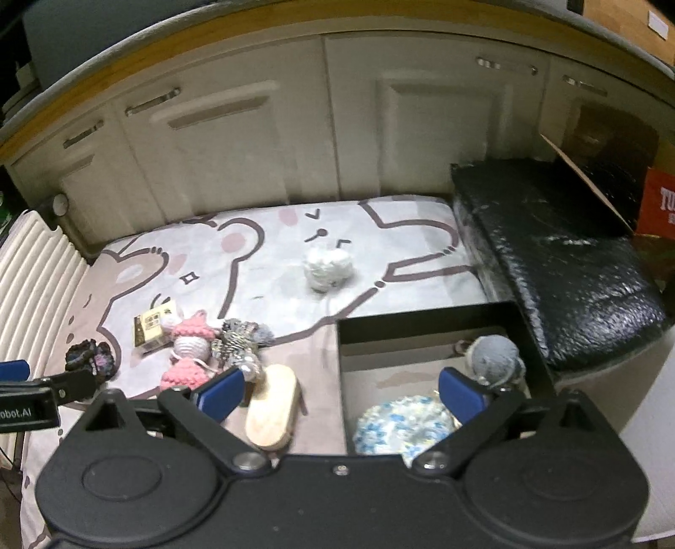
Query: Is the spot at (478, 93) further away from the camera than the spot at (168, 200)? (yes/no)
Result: No
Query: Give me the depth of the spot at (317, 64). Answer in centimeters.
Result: Roughly 29.3 cm.
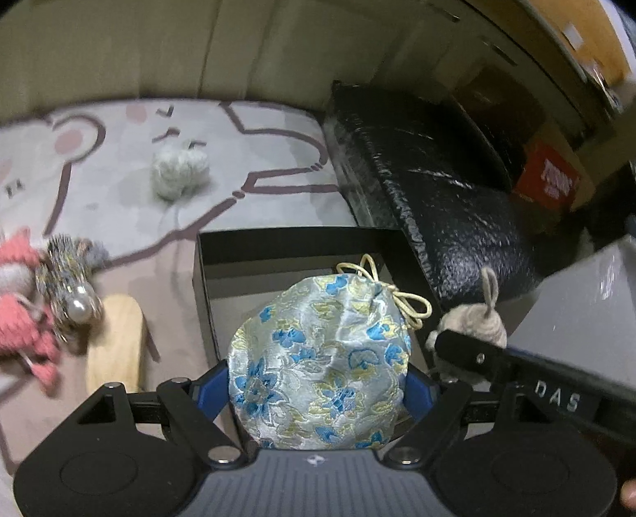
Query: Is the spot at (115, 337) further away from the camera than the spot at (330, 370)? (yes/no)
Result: Yes
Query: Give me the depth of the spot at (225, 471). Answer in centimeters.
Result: Roughly 5.0 cm.
